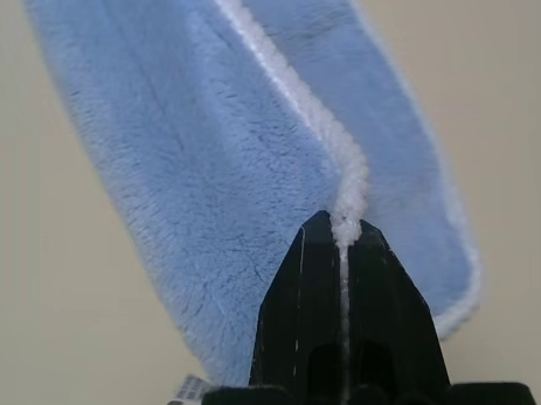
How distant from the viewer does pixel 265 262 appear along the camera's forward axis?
0.139 m

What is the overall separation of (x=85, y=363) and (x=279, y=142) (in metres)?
0.090

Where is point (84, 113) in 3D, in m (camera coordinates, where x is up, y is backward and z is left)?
(0.031, -0.159, 0.064)

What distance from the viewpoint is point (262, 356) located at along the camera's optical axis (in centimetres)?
8.1

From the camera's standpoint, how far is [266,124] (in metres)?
0.144

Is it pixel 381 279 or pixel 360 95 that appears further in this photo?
pixel 360 95

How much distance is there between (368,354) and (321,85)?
0.134 m

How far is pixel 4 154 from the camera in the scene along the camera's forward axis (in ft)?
0.522

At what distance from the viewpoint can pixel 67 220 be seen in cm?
15.6

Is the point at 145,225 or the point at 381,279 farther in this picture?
the point at 145,225

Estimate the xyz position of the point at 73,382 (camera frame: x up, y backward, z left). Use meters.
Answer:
(-0.054, -0.141, 0.059)

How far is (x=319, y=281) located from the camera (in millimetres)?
95

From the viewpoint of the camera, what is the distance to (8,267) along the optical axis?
14.8 centimetres

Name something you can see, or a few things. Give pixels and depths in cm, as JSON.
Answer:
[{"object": "small white label", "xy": [187, 395], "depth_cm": 14.3}]

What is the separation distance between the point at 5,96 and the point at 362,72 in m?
0.140

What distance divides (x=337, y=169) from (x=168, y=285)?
0.063m

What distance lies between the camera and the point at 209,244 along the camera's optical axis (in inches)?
5.69

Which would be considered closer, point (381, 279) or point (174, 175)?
point (381, 279)
